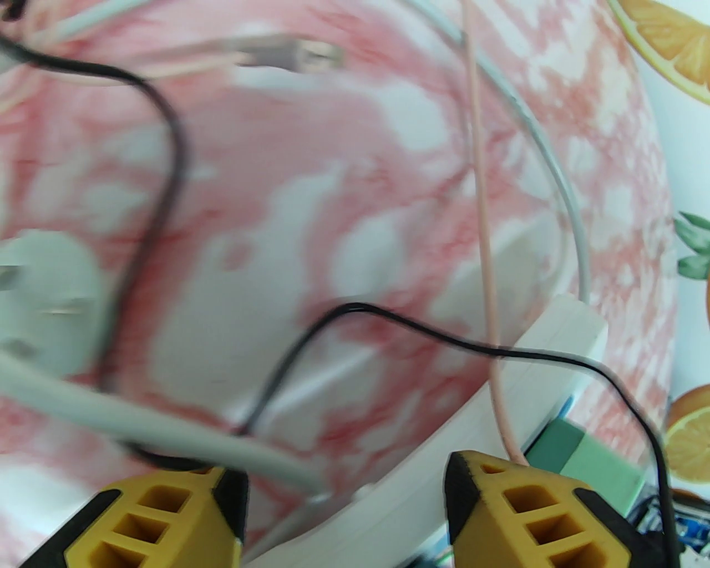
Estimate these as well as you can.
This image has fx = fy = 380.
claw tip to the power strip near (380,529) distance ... 32 mm
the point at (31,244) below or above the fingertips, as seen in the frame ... above
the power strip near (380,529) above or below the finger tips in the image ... below
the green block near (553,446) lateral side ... right
